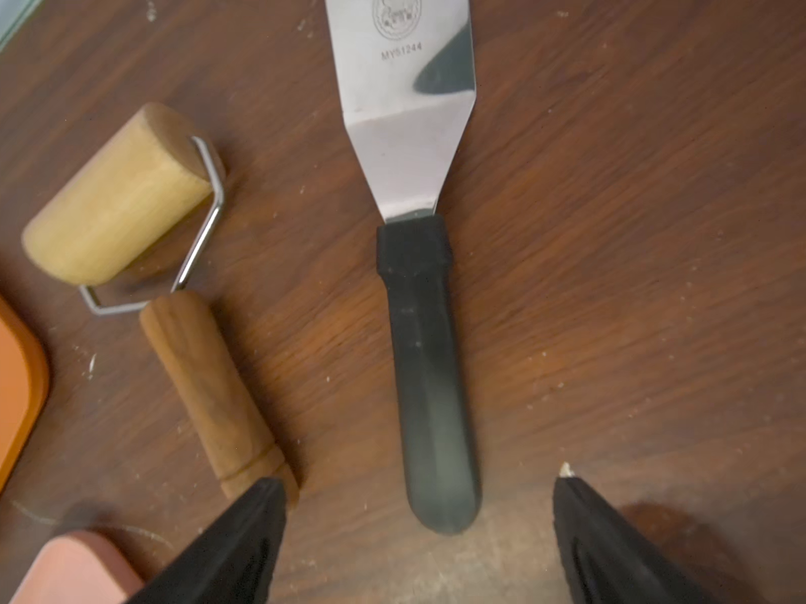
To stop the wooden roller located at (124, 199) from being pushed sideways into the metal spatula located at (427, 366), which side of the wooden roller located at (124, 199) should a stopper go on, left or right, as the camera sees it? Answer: right
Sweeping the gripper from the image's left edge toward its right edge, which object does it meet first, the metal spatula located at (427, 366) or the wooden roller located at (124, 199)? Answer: the wooden roller
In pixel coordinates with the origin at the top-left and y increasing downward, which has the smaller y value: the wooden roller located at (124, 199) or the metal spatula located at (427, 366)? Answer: the wooden roller
